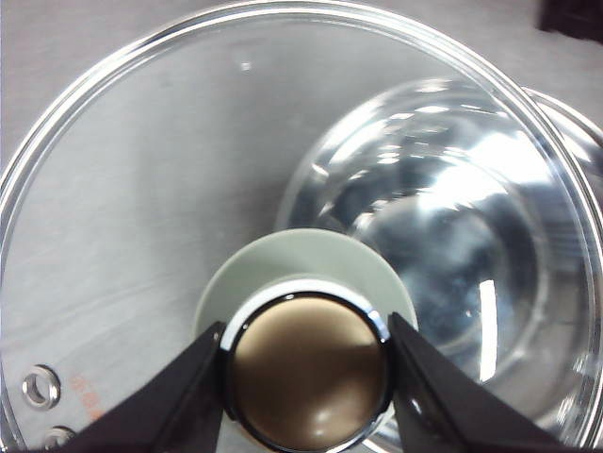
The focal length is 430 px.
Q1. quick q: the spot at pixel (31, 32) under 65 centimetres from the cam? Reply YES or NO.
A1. YES

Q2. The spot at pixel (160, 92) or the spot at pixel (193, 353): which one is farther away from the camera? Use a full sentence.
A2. For the spot at pixel (160, 92) versus the spot at pixel (193, 353), the deeper object is the spot at pixel (160, 92).

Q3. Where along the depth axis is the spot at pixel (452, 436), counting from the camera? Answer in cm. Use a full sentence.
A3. Along the camera's viewing axis, the spot at pixel (452, 436) is 7.0 centimetres out.

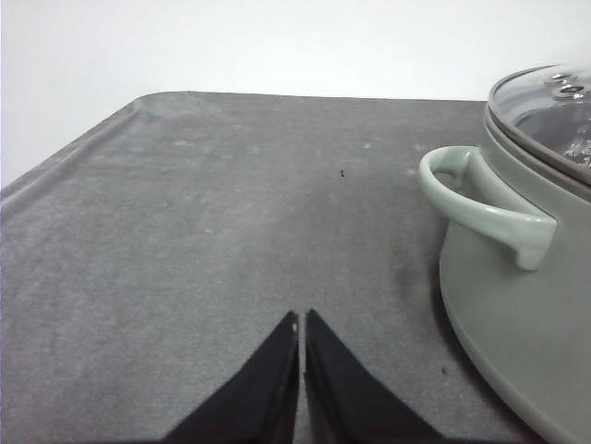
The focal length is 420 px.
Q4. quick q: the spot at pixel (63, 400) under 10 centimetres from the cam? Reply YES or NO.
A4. NO

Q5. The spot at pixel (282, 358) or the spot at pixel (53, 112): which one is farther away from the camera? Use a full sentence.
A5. For the spot at pixel (282, 358) versus the spot at pixel (53, 112), the deeper object is the spot at pixel (53, 112).

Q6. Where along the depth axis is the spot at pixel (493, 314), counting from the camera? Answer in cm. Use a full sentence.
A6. Along the camera's viewing axis, the spot at pixel (493, 314) is 20.8 centimetres out.

